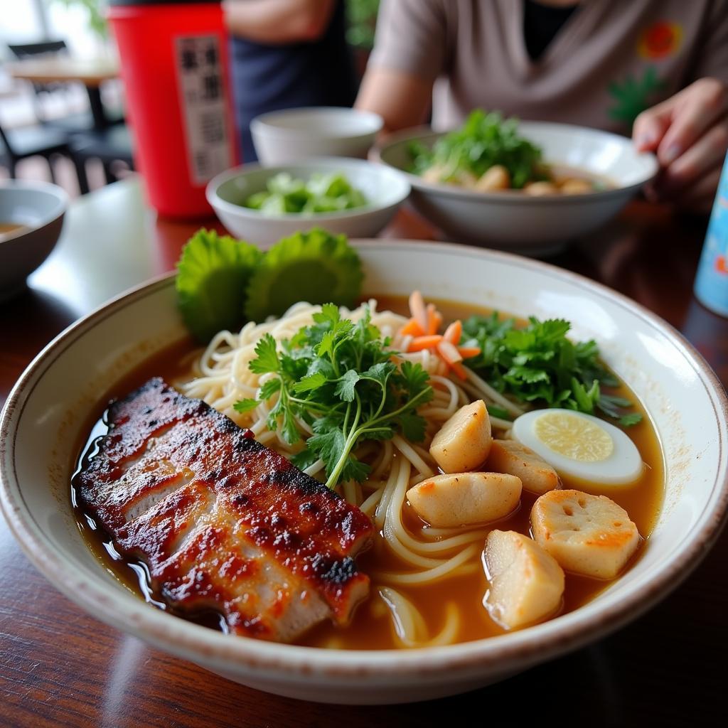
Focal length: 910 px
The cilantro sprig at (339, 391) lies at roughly 34.6 centimetres from the camera.
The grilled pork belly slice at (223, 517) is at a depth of 30.7 centimetres.
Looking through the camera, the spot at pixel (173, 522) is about 31.0 centimetres away.
